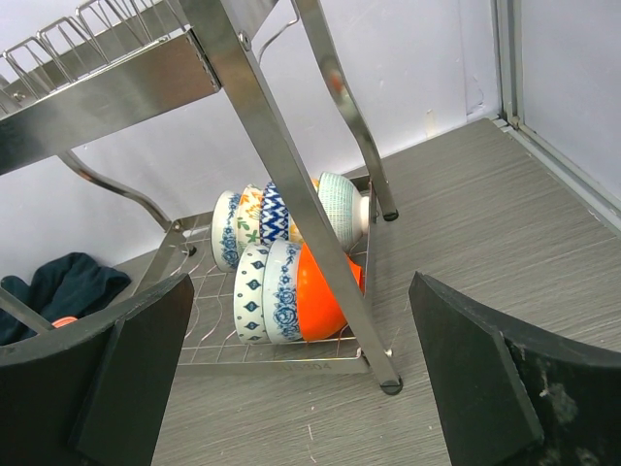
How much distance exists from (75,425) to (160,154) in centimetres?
66.4

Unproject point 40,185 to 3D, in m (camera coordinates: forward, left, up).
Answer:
(0.695, 0.488, 0.095)

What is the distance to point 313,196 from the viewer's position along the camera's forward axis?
0.233 m

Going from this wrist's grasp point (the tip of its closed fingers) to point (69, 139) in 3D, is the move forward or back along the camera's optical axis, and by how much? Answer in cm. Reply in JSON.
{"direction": "forward", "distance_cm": 8.0}

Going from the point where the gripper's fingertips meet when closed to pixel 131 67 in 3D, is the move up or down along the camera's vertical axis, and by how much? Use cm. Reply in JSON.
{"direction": "up", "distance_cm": 10.3}

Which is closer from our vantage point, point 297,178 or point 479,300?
point 297,178

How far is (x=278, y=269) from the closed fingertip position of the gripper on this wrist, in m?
0.229

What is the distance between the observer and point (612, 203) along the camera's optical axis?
481 millimetres

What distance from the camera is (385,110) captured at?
66.0 cm

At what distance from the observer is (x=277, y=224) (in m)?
0.464

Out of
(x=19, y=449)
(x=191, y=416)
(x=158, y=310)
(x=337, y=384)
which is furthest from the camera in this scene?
(x=191, y=416)

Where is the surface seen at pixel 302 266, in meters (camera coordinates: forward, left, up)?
(0.372, 0.003, -0.028)

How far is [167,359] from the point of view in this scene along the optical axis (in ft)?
0.411

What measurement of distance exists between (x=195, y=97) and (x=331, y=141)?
516 mm

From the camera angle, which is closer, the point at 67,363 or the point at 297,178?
the point at 67,363

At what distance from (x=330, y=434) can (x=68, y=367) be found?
0.363m

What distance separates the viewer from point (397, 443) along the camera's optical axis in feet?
1.165

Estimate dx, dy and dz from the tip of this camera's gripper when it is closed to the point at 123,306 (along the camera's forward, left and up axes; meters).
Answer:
(-0.041, 0.050, -0.002)

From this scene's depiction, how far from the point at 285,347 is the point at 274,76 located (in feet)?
1.370

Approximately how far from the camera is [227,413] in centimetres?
44.9

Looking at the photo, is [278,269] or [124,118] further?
[278,269]

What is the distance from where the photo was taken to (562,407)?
2.42 inches

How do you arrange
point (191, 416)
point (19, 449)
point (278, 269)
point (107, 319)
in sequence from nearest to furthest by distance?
point (19, 449) → point (107, 319) → point (278, 269) → point (191, 416)

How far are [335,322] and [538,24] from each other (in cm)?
50.3

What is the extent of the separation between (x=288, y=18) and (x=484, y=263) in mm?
443

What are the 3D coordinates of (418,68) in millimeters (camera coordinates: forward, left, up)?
(621, -186, 277)

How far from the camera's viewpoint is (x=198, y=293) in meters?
0.626
